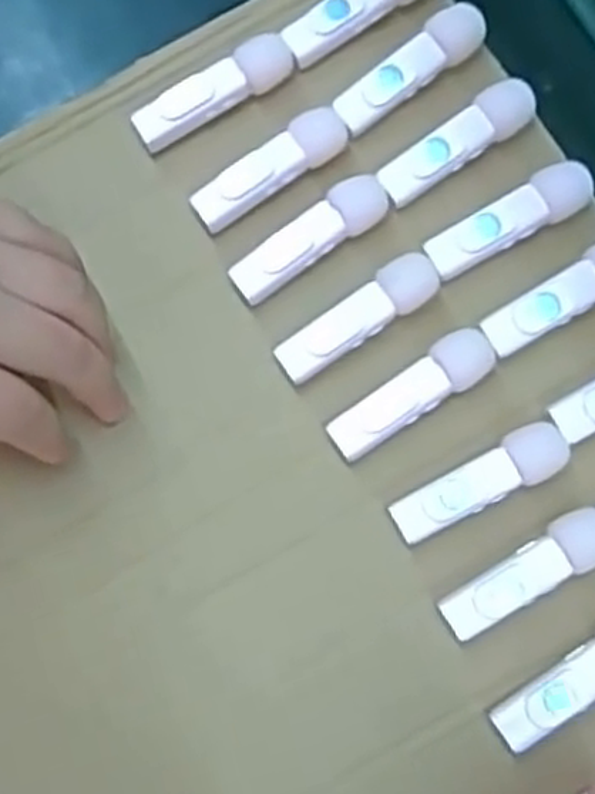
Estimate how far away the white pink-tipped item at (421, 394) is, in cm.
35.5
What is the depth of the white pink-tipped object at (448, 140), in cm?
36.7
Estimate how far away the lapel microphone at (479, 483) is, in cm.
34.7
